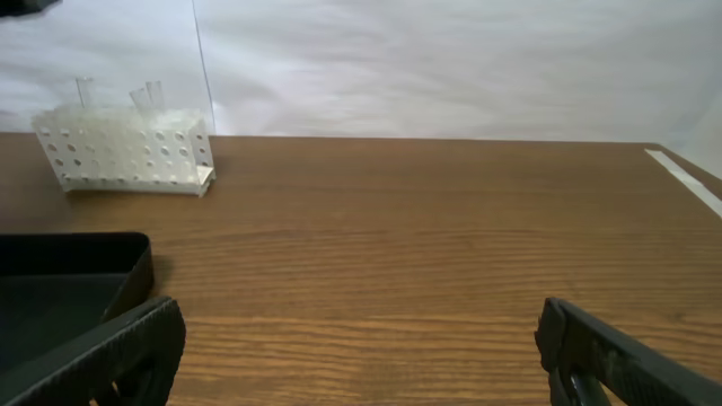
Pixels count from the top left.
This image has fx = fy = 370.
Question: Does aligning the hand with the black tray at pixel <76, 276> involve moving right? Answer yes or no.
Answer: No

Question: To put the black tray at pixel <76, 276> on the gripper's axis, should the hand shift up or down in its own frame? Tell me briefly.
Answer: You'd move down.

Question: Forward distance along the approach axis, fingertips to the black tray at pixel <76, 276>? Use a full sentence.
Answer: The fingertips would come level with the black tray at pixel <76, 276> after a forward move of 18.8 cm.

